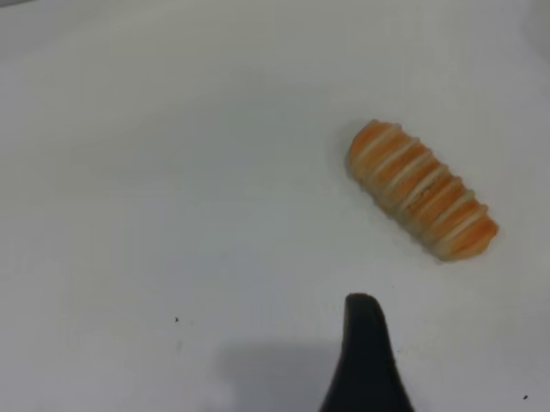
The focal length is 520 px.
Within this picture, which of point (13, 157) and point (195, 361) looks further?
point (13, 157)

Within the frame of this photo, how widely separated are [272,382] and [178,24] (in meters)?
0.373

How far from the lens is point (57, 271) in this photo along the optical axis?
47.8 centimetres

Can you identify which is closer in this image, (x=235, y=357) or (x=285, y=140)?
(x=235, y=357)

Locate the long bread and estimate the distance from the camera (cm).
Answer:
(421, 190), 44.7 cm

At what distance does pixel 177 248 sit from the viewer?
1.583 feet

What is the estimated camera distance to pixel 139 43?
0.551m

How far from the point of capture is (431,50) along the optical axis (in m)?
0.538

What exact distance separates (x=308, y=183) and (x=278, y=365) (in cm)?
16.8

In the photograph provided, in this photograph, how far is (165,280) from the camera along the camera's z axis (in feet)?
1.555

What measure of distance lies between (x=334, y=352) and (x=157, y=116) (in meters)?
0.283

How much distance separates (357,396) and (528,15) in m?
0.569

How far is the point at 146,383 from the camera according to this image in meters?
0.447

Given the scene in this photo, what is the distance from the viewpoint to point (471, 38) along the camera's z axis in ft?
1.773

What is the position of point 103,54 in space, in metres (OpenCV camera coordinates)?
(-0.183, -0.163, 0.549)

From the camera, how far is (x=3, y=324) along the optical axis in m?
0.465

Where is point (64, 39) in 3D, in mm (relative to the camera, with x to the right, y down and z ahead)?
(-225, -180, 555)
